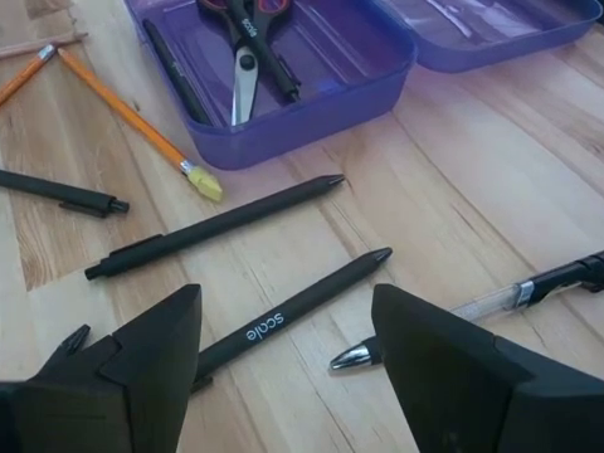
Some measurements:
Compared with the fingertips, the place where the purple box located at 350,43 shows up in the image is higher.
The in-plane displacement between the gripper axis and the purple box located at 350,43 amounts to 57 mm to the right and 77 mm up.
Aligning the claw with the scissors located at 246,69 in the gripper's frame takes 15 mm to the left and 60 mm up.
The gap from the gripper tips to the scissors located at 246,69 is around 211 mm.
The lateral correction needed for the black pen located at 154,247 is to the left.
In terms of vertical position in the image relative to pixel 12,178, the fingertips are further down.
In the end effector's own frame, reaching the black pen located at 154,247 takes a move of 60 mm to the left, 26 mm down and 97 mm forward.
